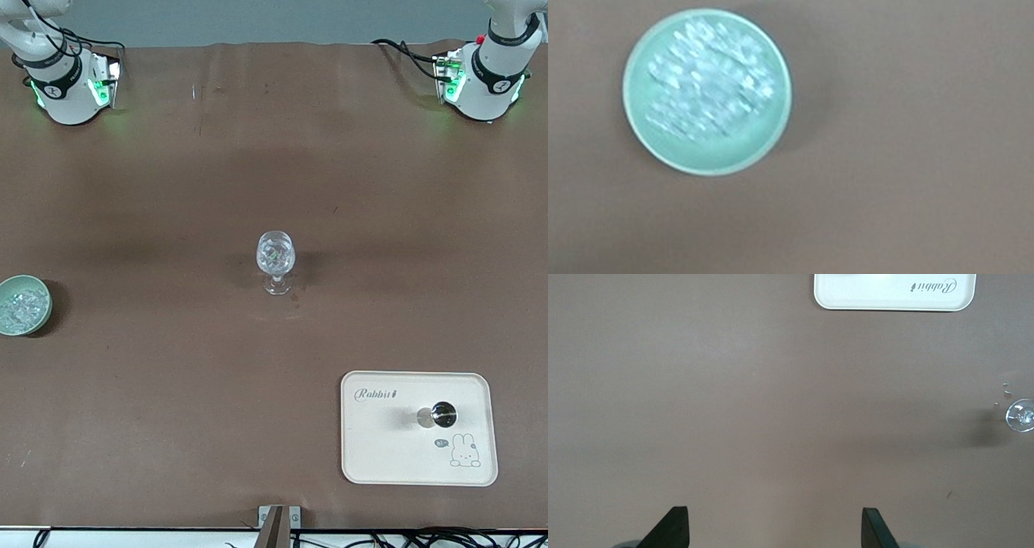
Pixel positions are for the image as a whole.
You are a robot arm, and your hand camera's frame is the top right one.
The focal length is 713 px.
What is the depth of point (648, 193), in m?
0.646
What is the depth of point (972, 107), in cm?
65.0
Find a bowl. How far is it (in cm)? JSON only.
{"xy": [644, 133], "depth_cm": 59.8}
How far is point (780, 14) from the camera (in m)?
0.628
